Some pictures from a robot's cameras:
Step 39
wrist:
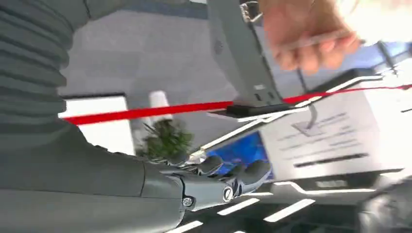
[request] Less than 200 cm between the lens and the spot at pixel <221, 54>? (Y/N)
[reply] Y
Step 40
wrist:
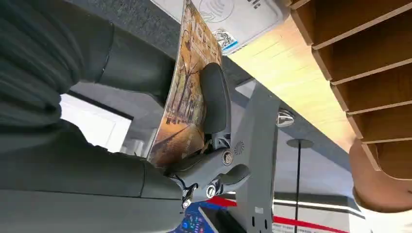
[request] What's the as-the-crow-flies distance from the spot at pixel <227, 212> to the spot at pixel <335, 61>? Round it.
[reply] 114 cm
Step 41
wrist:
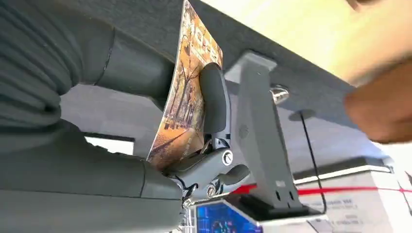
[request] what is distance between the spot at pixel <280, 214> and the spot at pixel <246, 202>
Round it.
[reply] 17 cm
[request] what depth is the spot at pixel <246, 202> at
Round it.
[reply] 105 cm
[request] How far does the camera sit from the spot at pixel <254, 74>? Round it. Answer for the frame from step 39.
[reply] 117 cm
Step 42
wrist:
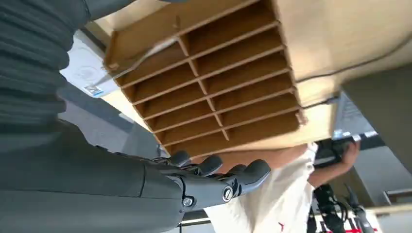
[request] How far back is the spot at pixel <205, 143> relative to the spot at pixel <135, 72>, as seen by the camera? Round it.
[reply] 5 cm
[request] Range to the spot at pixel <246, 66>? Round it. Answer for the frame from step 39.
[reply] 117 cm
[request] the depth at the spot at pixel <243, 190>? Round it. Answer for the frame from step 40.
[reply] 111 cm
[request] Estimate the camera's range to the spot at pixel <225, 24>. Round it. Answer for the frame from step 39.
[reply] 122 cm
